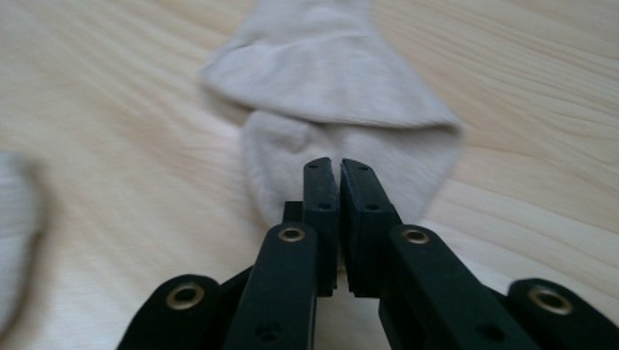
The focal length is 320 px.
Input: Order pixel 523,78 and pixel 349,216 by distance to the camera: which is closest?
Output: pixel 349,216
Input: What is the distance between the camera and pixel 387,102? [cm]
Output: 12 cm
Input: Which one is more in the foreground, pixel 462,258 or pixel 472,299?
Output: pixel 472,299
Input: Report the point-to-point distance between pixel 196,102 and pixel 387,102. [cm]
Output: 8 cm
